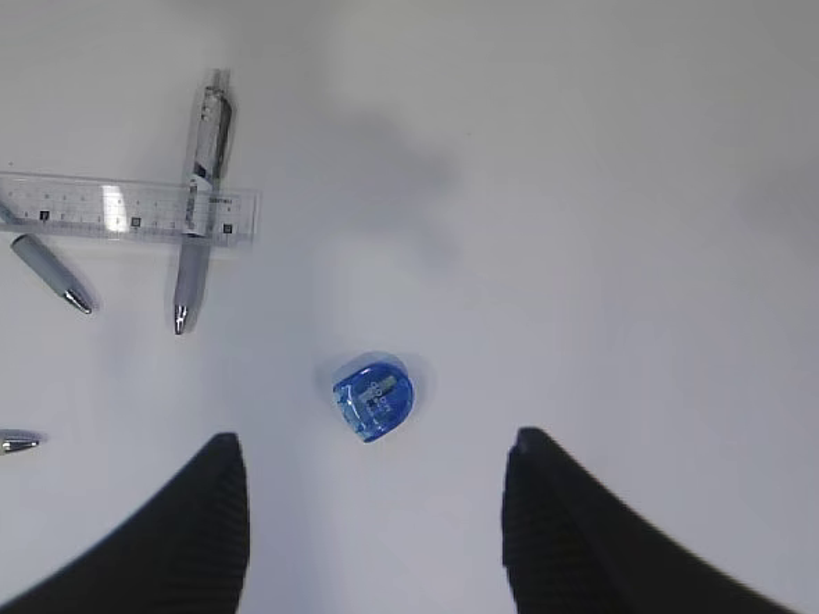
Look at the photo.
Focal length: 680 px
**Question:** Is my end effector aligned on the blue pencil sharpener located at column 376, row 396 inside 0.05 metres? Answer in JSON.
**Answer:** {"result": false}

